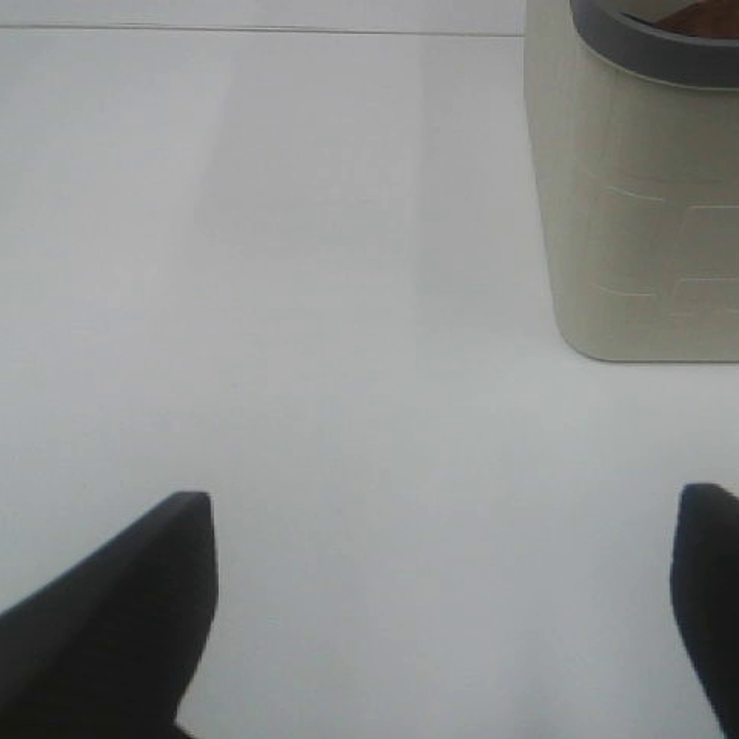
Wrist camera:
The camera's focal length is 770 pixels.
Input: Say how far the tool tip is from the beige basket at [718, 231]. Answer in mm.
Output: 282
